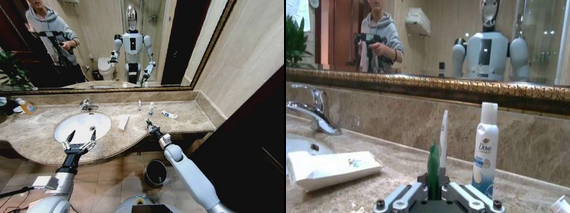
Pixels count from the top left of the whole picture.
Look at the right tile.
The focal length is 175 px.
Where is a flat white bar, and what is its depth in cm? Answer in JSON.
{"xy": [331, 168], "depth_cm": 30.9}
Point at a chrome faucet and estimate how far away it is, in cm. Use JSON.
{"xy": [312, 111], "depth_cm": 60.0}
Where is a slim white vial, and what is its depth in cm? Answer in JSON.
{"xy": [443, 137], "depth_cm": 41.1}
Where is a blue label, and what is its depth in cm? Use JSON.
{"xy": [479, 161], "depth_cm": 30.7}
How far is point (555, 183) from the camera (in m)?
0.421
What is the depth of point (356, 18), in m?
2.277
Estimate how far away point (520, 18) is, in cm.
205.7
